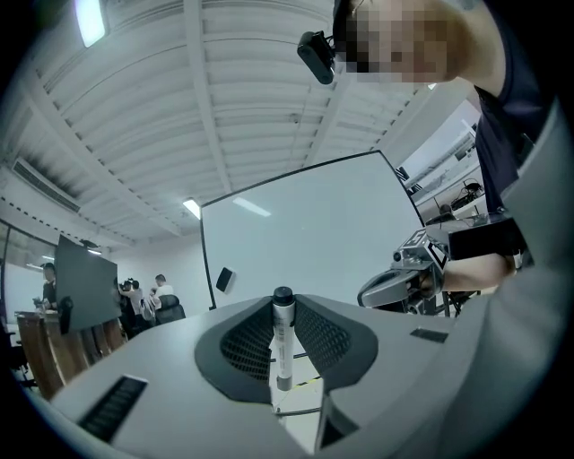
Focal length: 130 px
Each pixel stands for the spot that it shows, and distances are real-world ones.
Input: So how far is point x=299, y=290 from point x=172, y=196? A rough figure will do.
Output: approximately 9 ft
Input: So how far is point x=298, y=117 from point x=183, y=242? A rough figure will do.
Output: approximately 13 ft
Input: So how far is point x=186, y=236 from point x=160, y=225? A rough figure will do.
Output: approximately 3 ft
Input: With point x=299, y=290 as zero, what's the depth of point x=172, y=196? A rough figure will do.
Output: approximately 5 ft
